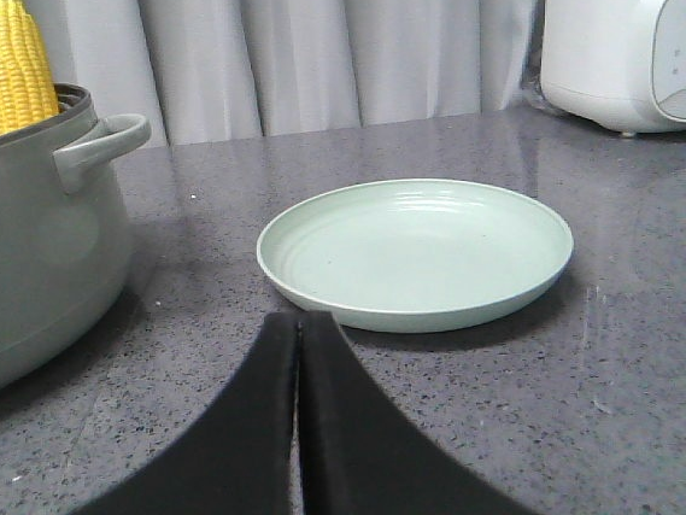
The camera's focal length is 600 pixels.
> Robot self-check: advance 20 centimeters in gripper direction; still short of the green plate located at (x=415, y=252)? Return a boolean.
True
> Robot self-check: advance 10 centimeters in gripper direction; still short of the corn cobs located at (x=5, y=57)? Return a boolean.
True
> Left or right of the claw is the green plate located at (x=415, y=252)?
Right
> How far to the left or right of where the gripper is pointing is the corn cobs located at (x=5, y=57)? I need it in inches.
7.0 inches left
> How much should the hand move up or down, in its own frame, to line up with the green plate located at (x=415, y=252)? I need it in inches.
4.2 inches down
